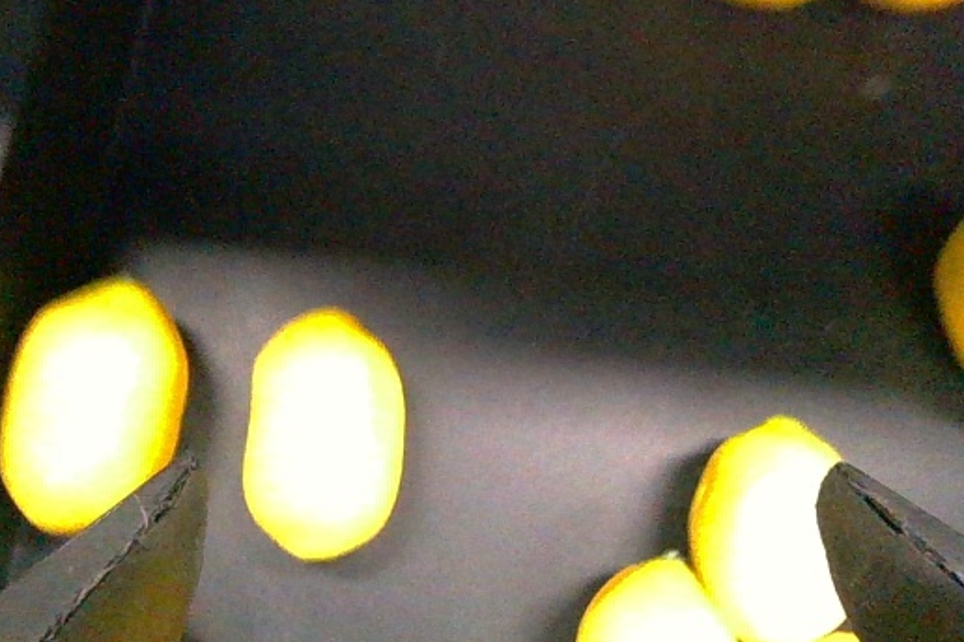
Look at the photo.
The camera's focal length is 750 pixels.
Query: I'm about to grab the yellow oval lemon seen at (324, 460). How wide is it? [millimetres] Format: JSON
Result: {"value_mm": 52}
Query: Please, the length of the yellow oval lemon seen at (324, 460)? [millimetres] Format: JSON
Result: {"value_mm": 87}
